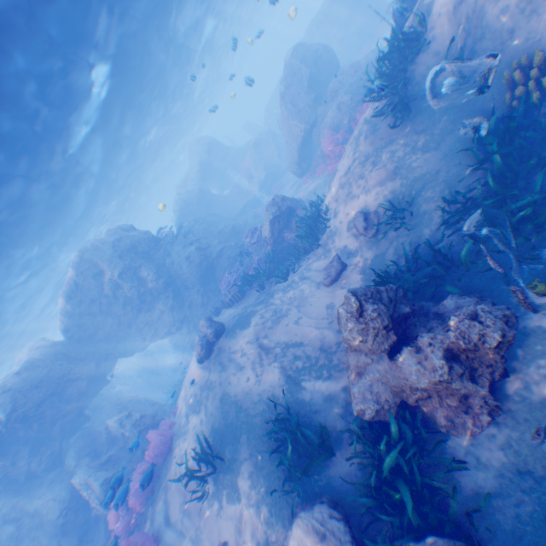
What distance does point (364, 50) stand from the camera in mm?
26734

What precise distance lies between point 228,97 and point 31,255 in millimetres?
59192

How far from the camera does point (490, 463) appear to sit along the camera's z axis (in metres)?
4.29

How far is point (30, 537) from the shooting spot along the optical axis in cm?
1024

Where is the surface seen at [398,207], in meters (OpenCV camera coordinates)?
(4.04, -2.10, 8.77)

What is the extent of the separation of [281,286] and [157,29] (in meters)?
16.7

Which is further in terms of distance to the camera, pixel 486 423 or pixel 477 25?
pixel 477 25

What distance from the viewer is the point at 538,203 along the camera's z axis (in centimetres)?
552

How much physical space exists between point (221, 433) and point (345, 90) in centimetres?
1871

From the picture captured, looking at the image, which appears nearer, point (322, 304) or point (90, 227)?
point (322, 304)

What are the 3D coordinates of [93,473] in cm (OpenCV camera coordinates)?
(-711, 795, 1080)

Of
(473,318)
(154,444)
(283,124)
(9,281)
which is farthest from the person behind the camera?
(283,124)

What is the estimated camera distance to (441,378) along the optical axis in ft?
14.9

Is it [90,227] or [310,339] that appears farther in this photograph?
[90,227]

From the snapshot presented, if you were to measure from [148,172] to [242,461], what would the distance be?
34410mm

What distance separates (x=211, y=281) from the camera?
18.2m

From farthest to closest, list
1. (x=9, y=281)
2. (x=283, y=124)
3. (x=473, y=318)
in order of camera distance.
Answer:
(x=283, y=124)
(x=9, y=281)
(x=473, y=318)

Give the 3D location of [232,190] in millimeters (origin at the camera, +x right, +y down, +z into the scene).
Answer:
(-4585, -9315, 30891)

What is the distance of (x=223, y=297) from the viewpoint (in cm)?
1533

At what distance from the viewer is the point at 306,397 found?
753 cm

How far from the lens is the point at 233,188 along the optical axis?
31.1 m

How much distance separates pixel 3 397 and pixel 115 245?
8.81 meters

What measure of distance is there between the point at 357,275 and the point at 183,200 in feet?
73.5
